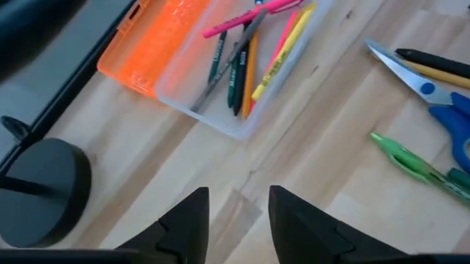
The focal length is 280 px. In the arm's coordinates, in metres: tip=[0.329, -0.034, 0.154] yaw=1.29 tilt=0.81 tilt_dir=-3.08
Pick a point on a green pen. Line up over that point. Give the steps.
Green pen: at (412, 165)
Where the gripper would land: (287, 239)
Offset right in the picture: about 0.110 m
Offset up in the picture: about 0.054 m
Picture right, in the arm's axes = (cos(yaw), sin(yaw)) = (cos(1.29), sin(1.29)) = (0.277, 0.961)
Picture up, in the arm's axes = (-sin(yaw), cos(yaw)) = (-0.961, 0.277)
Move = offset right * picture right + offset up * picture up = 0.110 * (0.277, 0.961) + 0.054 * (-0.961, 0.277) = (-0.021, 0.121) m
Target = tip + move = (0.329, -0.034) + (-0.021, 0.121) = (0.308, 0.087) m
Distance to move = sqrt((-0.021)^2 + 0.121^2) = 0.123 m
Lined up before the move (within 0.02 m)? 0.123 >= 0.02, so no
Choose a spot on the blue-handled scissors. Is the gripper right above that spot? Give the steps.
Blue-handled scissors: at (457, 111)
Where the gripper would land: (287, 239)
Offset right in the picture: about 0.152 m
Offset up in the picture: about 0.095 m
Picture right, in the arm's axes = (cos(yaw), sin(yaw)) = (cos(1.29), sin(1.29)) = (0.277, 0.961)
Picture up, in the arm's axes = (-sin(yaw), cos(yaw)) = (-0.961, 0.277)
Move = offset right * picture right + offset up * picture up = 0.152 * (0.277, 0.961) + 0.095 * (-0.961, 0.277) = (-0.049, 0.172) m
Target = tip + move = (0.329, -0.034) + (-0.049, 0.172) = (0.280, 0.138) m
Distance to move = sqrt((-0.049)^2 + 0.172^2) = 0.179 m
Lined up (within 0.02 m)? 0.179 >= 0.02, so no
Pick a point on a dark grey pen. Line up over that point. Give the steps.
Dark grey pen: at (248, 34)
Where the gripper would land: (287, 239)
Offset right in the picture: about -0.018 m
Offset up in the picture: about 0.229 m
Picture right, in the arm's axes = (cos(yaw), sin(yaw)) = (cos(1.29), sin(1.29)) = (0.277, 0.961)
Picture up, in the arm's axes = (-sin(yaw), cos(yaw)) = (-0.961, 0.277)
Move = offset right * picture right + offset up * picture up = -0.018 * (0.277, 0.961) + 0.229 * (-0.961, 0.277) = (-0.225, 0.046) m
Target = tip + move = (0.329, -0.034) + (-0.225, 0.046) = (0.104, 0.012) m
Distance to move = sqrt((-0.225)^2 + 0.046^2) = 0.230 m
Lined up before the move (within 0.02 m)? 0.230 >= 0.02, so no
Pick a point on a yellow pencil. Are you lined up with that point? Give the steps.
Yellow pencil: at (308, 9)
Where the gripper would land: (287, 239)
Offset right in the picture: about 0.052 m
Offset up in the picture: about 0.239 m
Picture right, in the arm's axes = (cos(yaw), sin(yaw)) = (cos(1.29), sin(1.29)) = (0.277, 0.961)
Picture up, in the arm's axes = (-sin(yaw), cos(yaw)) = (-0.961, 0.277)
Move = offset right * picture right + offset up * picture up = 0.052 * (0.277, 0.961) + 0.239 * (-0.961, 0.277) = (-0.215, 0.116) m
Target = tip + move = (0.329, -0.034) + (-0.215, 0.116) = (0.114, 0.082) m
Distance to move = sqrt((-0.215)^2 + 0.116^2) = 0.244 m
Lined up (within 0.02 m)? 0.244 >= 0.02, so no
